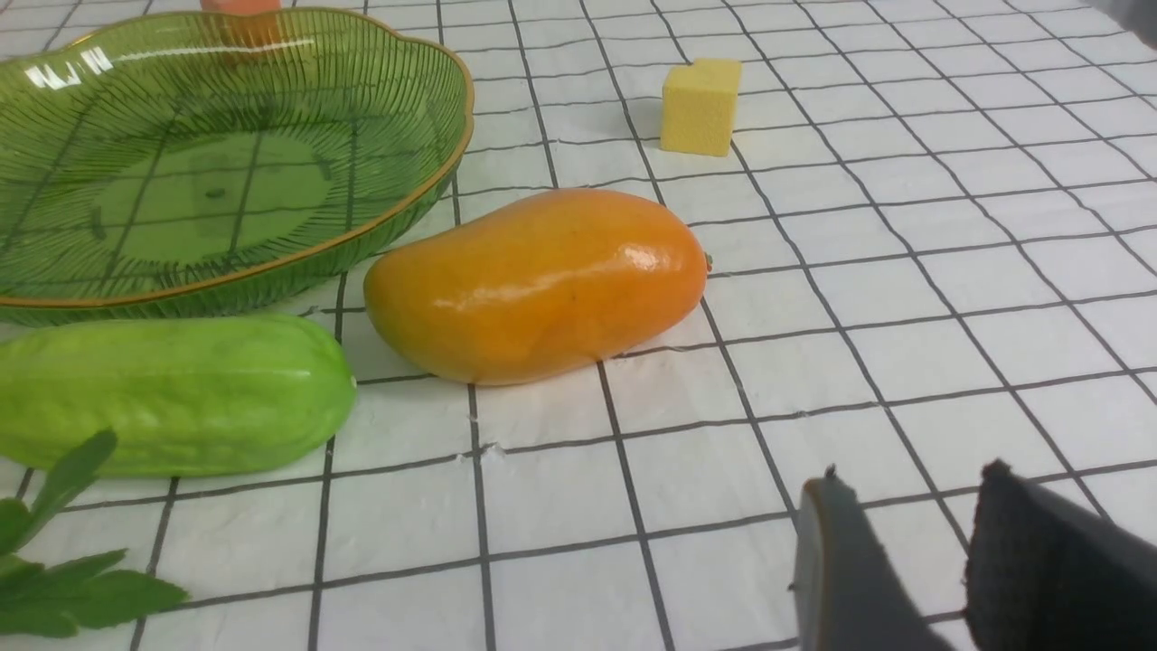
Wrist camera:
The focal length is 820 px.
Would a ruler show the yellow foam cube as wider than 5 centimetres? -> no
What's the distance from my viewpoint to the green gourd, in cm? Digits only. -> 24.0
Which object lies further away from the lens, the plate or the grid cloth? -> plate
